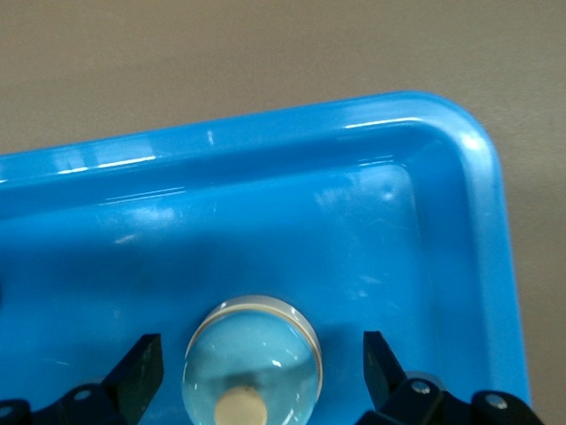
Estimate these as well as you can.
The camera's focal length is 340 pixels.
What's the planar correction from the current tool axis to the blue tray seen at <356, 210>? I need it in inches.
The gripper should go 1.8 inches right and 2.4 inches up.
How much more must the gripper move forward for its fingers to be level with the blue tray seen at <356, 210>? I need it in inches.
That'd be 0.3 inches.
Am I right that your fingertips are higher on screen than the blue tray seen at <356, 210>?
No.
